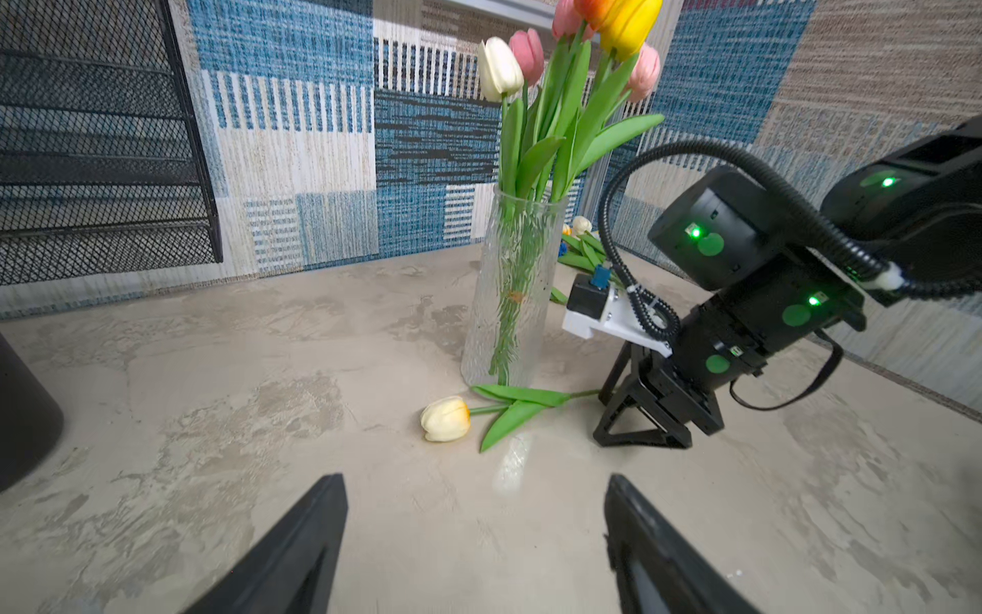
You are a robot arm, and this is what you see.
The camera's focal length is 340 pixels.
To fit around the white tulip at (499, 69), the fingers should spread 3.1 centimetres.
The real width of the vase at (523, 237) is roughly 7.0 centimetres.
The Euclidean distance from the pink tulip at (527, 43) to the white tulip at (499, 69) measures 4.2 centimetres.
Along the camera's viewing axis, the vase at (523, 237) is 29.2 centimetres out.
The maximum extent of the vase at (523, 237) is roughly 17.5 centimetres.
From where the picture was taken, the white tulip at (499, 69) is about 27.1 centimetres away.
